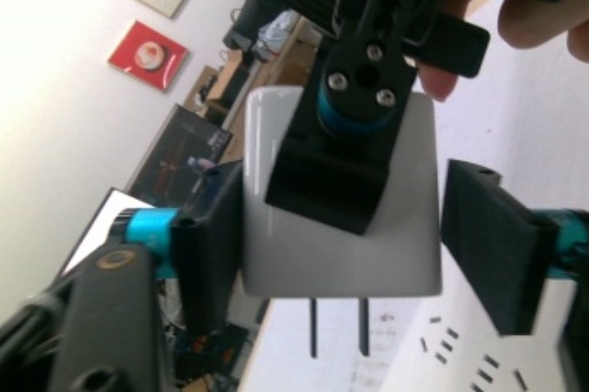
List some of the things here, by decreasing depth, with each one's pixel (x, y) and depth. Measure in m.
- brown cardboard box: [190, 102]; 2.930 m
- red square picture: [145, 54]; 2.863 m

